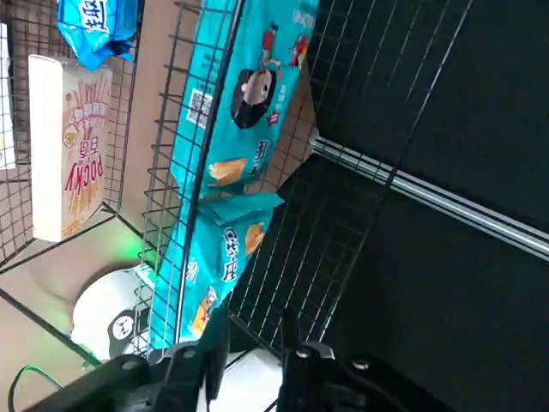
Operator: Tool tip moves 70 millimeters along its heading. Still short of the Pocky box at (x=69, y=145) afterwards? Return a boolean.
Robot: True
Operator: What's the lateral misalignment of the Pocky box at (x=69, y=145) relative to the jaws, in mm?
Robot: Close to 165 millimeters to the left.
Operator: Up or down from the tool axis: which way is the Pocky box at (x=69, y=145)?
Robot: Shift up.
